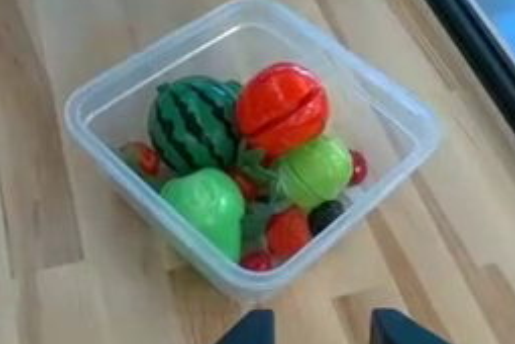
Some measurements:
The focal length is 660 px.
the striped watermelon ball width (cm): 5.3
